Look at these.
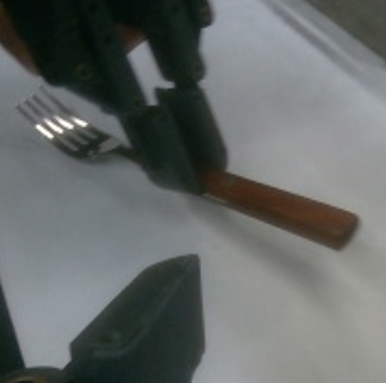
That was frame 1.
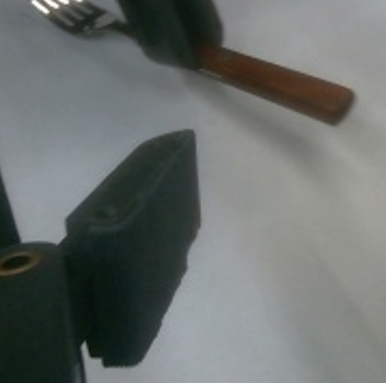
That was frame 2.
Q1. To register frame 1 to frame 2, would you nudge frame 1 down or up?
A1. up

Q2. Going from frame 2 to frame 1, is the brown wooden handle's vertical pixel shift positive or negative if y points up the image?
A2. negative

